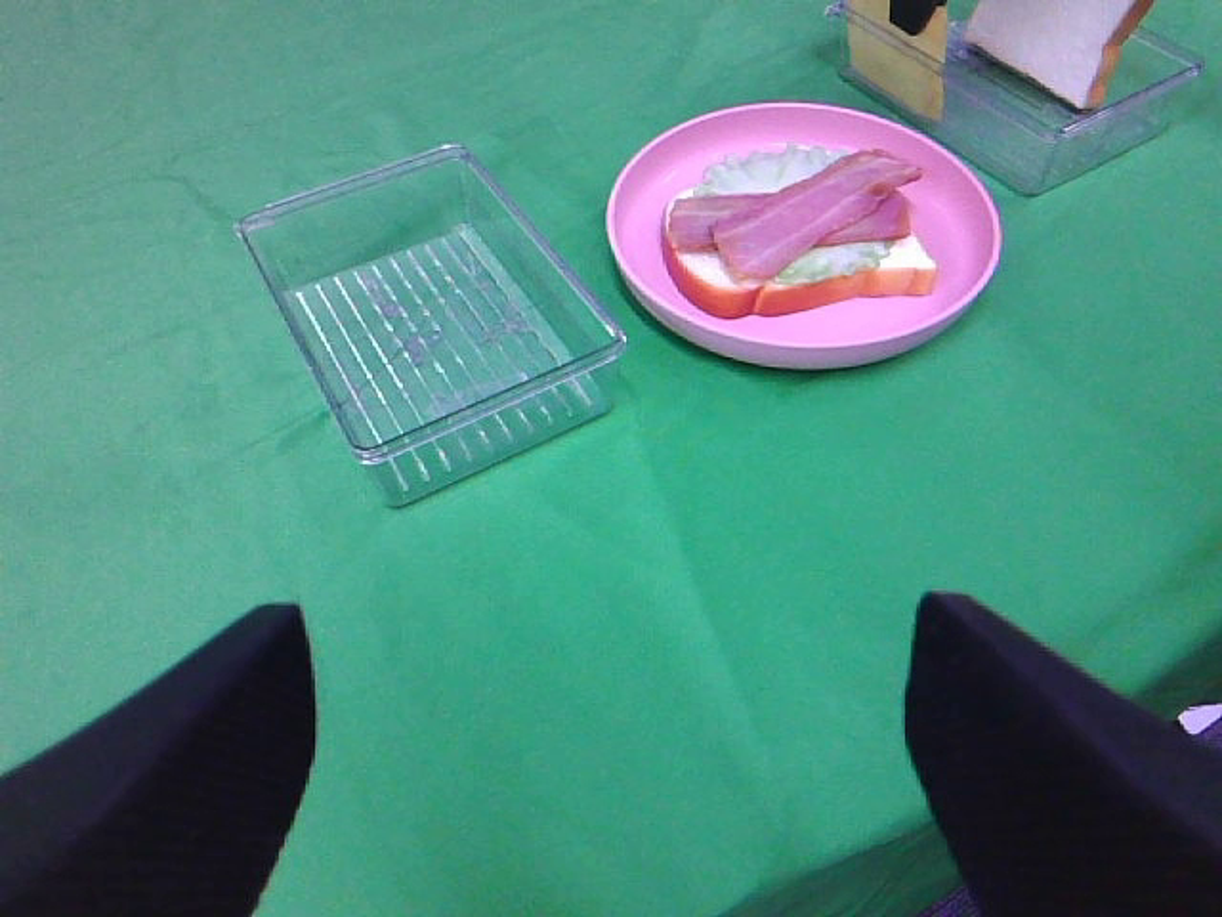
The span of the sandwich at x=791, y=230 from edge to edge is 13.5 centimetres.
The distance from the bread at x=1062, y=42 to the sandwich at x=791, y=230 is 26.2 centimetres.
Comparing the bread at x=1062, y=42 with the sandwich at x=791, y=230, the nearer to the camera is the sandwich.
